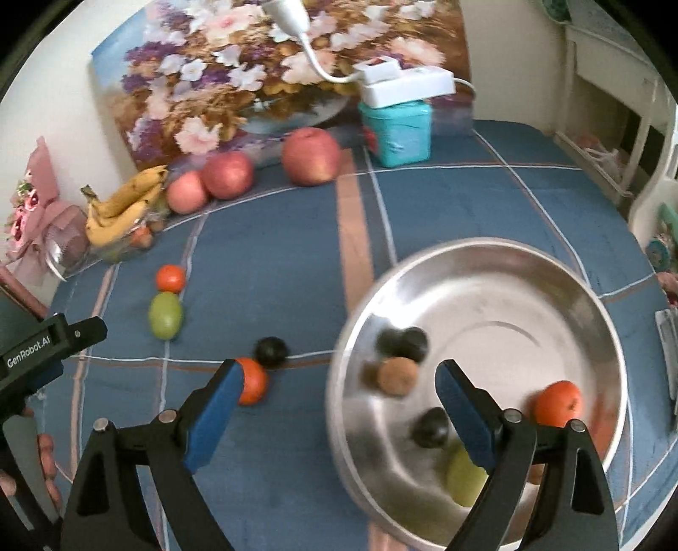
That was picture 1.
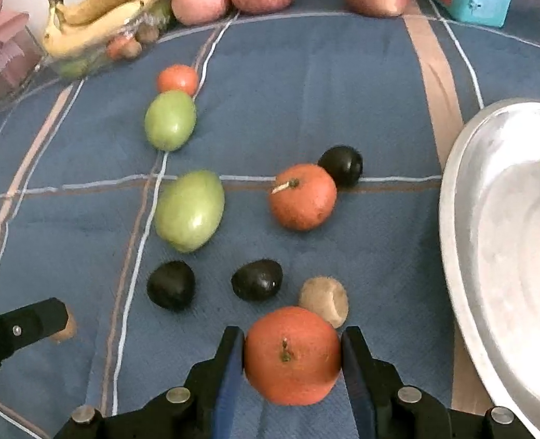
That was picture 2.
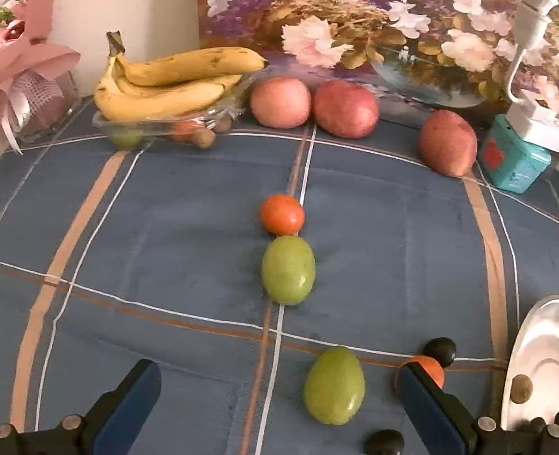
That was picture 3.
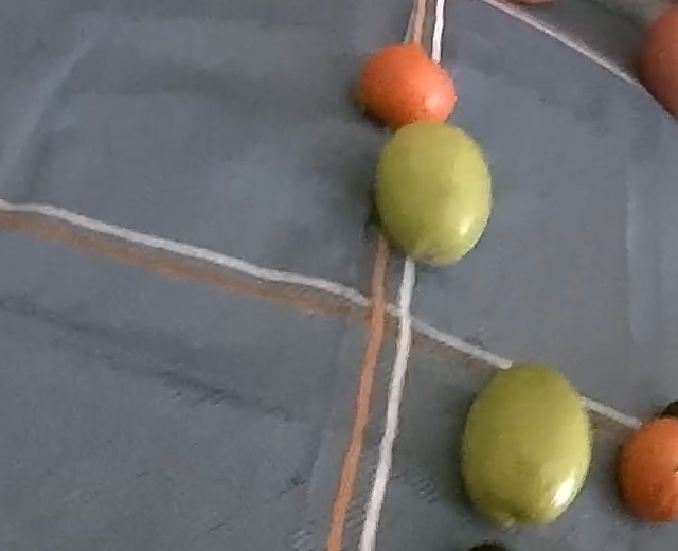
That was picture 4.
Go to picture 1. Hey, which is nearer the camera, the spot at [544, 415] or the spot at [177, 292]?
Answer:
The spot at [544, 415]
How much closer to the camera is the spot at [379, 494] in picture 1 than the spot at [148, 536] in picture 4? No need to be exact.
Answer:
3 cm
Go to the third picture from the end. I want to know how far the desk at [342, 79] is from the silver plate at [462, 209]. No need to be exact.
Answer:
Approx. 14 cm
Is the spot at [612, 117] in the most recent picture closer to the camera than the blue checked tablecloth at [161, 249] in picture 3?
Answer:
No
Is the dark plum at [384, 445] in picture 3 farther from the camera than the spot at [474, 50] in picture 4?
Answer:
No
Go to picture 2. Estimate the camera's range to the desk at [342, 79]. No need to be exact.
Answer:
Approx. 23 cm
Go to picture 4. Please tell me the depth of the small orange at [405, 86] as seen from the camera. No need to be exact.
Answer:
Approx. 24 cm
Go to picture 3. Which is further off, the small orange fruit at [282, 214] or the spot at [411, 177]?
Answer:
The spot at [411, 177]
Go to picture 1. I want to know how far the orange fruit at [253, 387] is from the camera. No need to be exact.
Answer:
Approx. 17 cm
